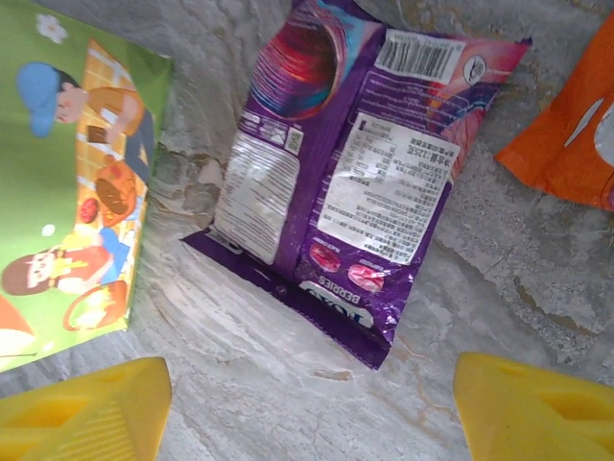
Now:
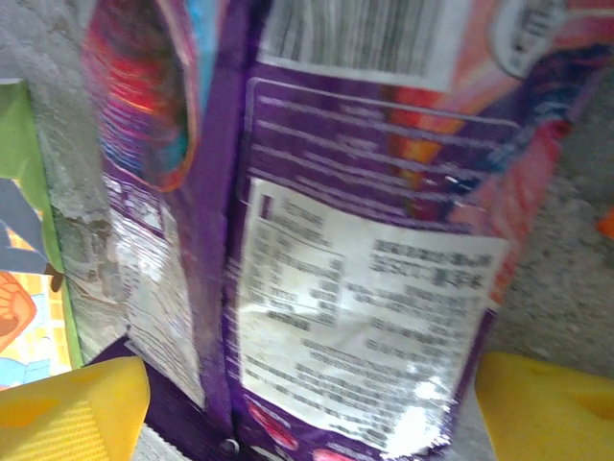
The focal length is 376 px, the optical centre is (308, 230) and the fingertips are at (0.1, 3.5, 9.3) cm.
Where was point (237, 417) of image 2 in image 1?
[301, 257]
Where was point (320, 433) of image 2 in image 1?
[357, 252]
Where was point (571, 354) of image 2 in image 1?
[479, 225]
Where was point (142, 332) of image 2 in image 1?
[232, 217]
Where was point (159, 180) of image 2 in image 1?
[296, 114]
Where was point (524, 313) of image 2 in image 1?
[461, 206]
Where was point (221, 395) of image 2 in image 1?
[296, 241]
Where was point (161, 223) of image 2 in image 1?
[284, 139]
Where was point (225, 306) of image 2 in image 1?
[325, 175]
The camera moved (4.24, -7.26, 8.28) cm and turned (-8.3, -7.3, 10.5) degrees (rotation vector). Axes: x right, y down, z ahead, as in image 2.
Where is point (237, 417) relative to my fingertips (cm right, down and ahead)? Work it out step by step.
In image 1: (301, 257)
Lens distortion: small
With the camera's turn undone = (301, 257) rotated by (8.3, 7.3, -10.5) degrees = (349, 199)
Shift in y = 199 - 417 = -218 px
Pixels from centre = 199 - 230 = -31 px
Depth = (focal length × move down - pixels from centre × move ahead) / shift = (376 × (-7.26) - (-31) × 8.28) / (-218) = (-2729.76 - (-256.68)) / (-218) = -2473.08 / (-218) = 11.3 cm
Right of the camera = (x - centre x) × depth / focal length = (237 - 308) × 11.3 / 376 = -2.1 cm
Down from the camera = (y - centre y) × depth / focal length = (417 - 230) × 11.3 / 376 = 5.6 cm
Offset = (right, down, depth) - fingertips = (-2.1, 5.6, 11.3) - (0.1, 3.5, 9.3) = (-2.2, 2.1, 2.0) cm
Between the fingers? no
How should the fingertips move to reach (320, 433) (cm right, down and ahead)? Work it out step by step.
In image 1: (357, 252)
Lens distortion: small
With the camera's turn undone = (357, 252) rotated by (8.3, 7.3, -10.5) degrees = (405, 183)
Shift in y = 183 - 433 = -250 px
Pixels from centre = 183 - 230 = -47 px
Depth = (focal length × move down - pixels from centre × move ahead) / shift = (376 × (-7.26) - (-47) × 8.28) / (-250) = (-2729.76 - (-389.16)) / (-250) = -2340.6 / (-250) = 9.4 cm
Right of the camera = (x - centre x) × depth / focal length = (320 - 308) × 9.4 / 376 = 0.3 cm
Down from the camera = (y - centre y) × depth / focal length = (433 - 230) × 9.4 / 376 = 5.1 cm
Offset = (right, down, depth) - fingertips = (0.3, 5.1, 9.4) - (0.1, 3.5, 9.3) = (0.2, 1.6, 0.1) cm
Between the fingers? maybe
